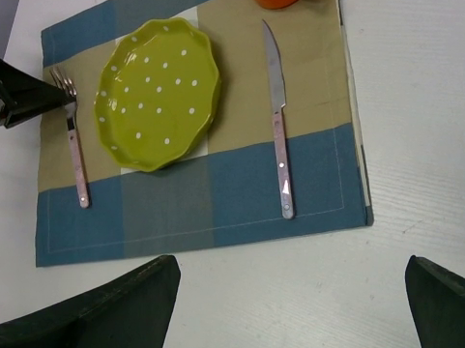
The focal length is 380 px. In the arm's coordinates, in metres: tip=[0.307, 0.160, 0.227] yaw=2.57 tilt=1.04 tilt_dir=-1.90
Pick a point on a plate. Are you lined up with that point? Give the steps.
Plate: pixel (157, 94)
Where the gripper would land, going straight down: (385, 261)
Offset right in the picture ≈ -0.273 m
Offset up in the picture ≈ 0.210 m
Picture right, in the arm's axes = (cos(yaw), sin(yaw)) = (cos(2.57), sin(2.57)) = (-0.841, 0.541)
Picture up, in the arm's axes = (-sin(yaw), cos(yaw)) = (-0.541, -0.841)
Move = offset right × picture right + offset up × picture up = -0.273 × (-0.841, 0.541) + 0.210 × (-0.541, -0.841) = (0.116, -0.324) m
Goal = tip + move = (0.307, 0.160) + (0.116, -0.324) = (0.423, -0.164) m
Length of the move = √(0.116² + (-0.324)²) = 0.344 m
Lined up (within 0.02 m)? 0.344 ≥ 0.02, so no
